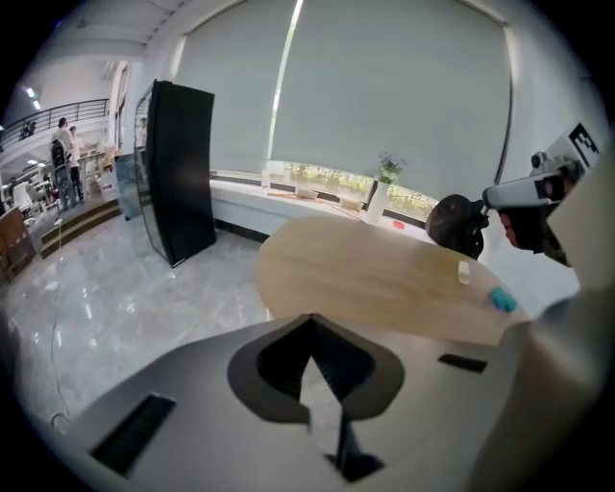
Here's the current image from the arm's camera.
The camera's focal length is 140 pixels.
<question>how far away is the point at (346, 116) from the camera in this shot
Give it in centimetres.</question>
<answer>approx. 72.9 centimetres</answer>
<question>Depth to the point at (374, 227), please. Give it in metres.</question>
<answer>approx. 0.556 metres</answer>
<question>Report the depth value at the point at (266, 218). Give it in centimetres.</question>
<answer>approx. 101.6 centimetres</answer>
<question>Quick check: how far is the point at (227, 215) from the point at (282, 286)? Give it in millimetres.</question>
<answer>approx. 1160 millimetres</answer>
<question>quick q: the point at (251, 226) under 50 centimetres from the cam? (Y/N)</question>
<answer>N</answer>
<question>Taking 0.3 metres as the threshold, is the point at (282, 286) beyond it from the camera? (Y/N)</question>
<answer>N</answer>
